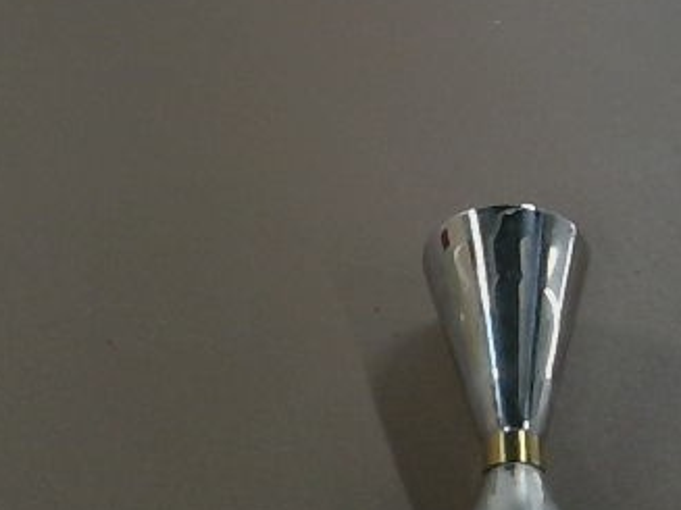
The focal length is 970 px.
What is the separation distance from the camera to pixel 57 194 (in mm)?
332

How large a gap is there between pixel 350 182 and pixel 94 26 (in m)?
0.142

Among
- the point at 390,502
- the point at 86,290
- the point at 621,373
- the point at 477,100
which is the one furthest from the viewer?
the point at 477,100

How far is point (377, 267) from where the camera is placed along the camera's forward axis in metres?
0.305

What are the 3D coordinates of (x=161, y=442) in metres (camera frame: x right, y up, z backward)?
(-0.048, -0.050, -0.266)

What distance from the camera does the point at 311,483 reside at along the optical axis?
0.256 m

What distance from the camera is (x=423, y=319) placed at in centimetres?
29.1

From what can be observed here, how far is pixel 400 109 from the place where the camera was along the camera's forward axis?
0.358 m

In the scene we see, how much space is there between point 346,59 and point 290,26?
3.3 centimetres

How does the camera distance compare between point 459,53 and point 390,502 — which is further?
point 459,53

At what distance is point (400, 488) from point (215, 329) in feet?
0.245

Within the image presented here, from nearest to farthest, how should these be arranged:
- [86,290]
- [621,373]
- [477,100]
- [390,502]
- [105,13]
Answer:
[390,502], [621,373], [86,290], [477,100], [105,13]

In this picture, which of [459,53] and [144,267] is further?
[459,53]

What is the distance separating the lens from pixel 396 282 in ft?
0.988

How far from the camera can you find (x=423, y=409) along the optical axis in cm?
27.0

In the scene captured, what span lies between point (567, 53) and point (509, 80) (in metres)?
0.030

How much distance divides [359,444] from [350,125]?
0.133m

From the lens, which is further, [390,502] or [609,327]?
[609,327]

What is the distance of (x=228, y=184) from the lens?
0.333 metres

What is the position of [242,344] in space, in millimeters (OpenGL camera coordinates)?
(-28, -26, -287)

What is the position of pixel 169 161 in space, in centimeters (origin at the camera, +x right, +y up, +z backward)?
(-6.0, 3.3, -34.2)

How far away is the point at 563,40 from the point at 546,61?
16 mm

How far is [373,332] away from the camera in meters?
0.288
